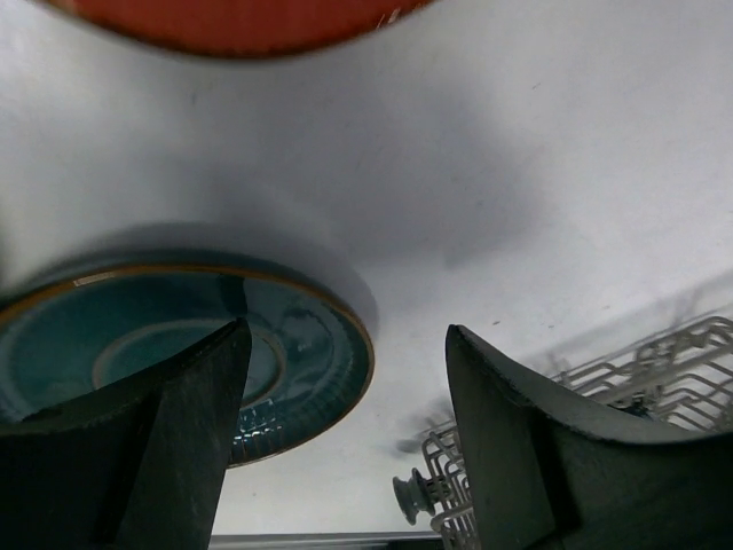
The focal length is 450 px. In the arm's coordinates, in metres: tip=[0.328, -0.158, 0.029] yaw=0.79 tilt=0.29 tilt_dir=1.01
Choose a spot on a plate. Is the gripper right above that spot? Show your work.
Plate: at (80, 332)
Where the gripper would land: (342, 315)
Gap right in the picture ≈ -0.082 m
Gap up in the picture ≈ 0.007 m (measured parallel to the ground, though from here the point appears below the landing spot)
Picture right, in the arm's axes = (cos(yaw), sin(yaw)) = (cos(0.79), sin(0.79)) = (0.704, 0.710)
Picture up, in the arm's axes = (-sin(yaw), cos(yaw)) = (-0.710, 0.704)
Move = gap right · picture right + gap up · picture up = -0.082 · (0.704, 0.710) + 0.007 · (-0.710, 0.704) = (-0.063, -0.053) m
Target = tip + move = (0.328, -0.158) + (-0.063, -0.053) = (0.265, -0.211) m
Length of the move = √((-0.063)² + (-0.053)²) = 0.082 m
Lined up (within 0.02 m)? 0.082 ≥ 0.02, so no
